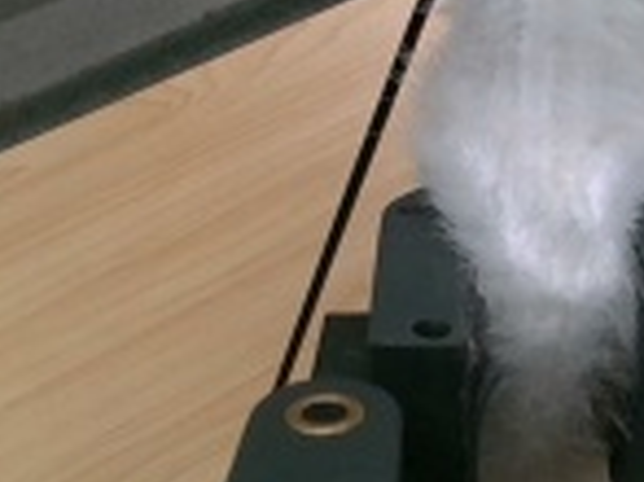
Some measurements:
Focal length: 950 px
Q: Which of these two is further from the camera: the spot at pixel <59, 396>, the white cuff seen at <558, 265>?
a: the white cuff seen at <558, 265>
b: the spot at pixel <59, 396>
A: b: the spot at pixel <59, 396>
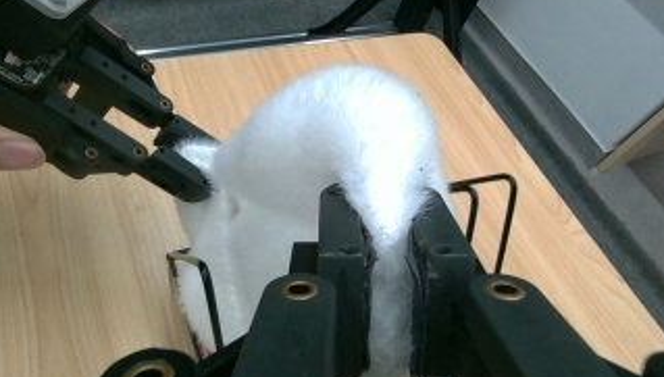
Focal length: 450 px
Q: Which of these two is further from the camera: the spot at pixel <28, 40>, the spot at pixel <198, 26>?
a: the spot at pixel <198, 26>
b: the spot at pixel <28, 40>
A: a: the spot at pixel <198, 26>
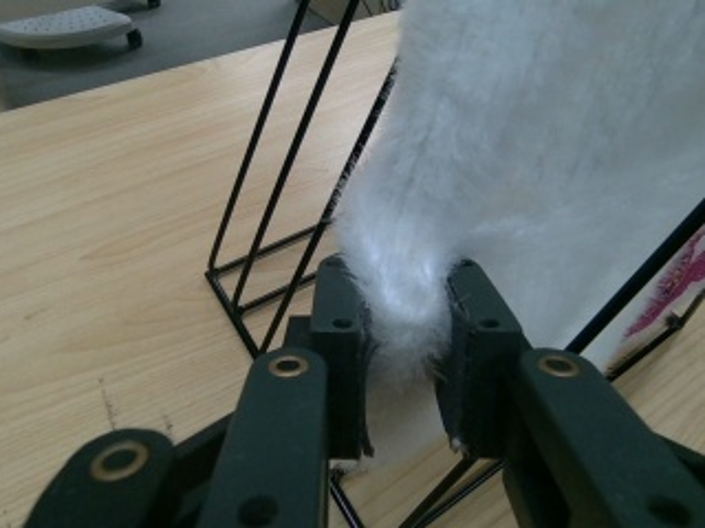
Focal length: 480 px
Q: Which of these two is further from the camera: the spot at pixel <342, 104>, the fluffy cloth seen at <587, 144>?
a: the fluffy cloth seen at <587, 144>
b: the spot at pixel <342, 104>
A: b: the spot at pixel <342, 104>
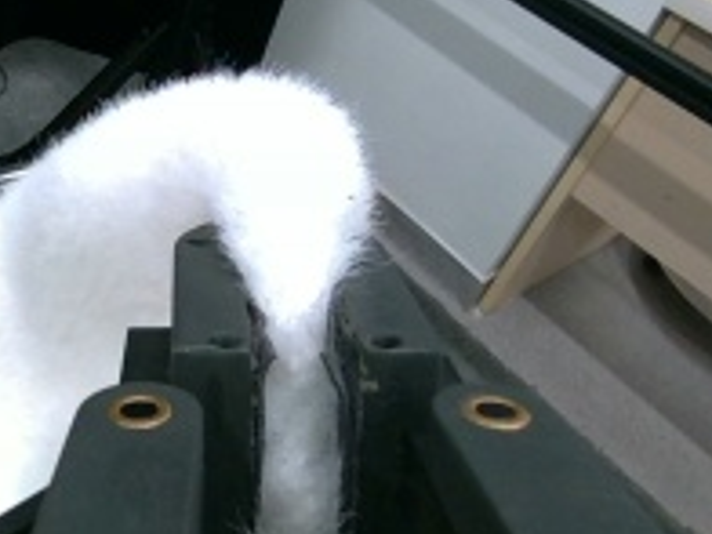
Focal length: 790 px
Q: Which of these two is further from the camera: the spot at pixel <212, 354>, the spot at pixel <423, 176>?
a: the spot at pixel <212, 354>
b: the spot at pixel <423, 176>
A: b: the spot at pixel <423, 176>
